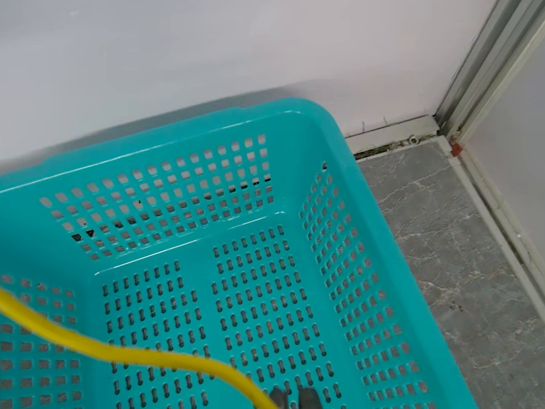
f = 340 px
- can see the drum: False
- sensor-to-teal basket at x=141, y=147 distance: 24.4 centimeters
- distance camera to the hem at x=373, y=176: No hem visible
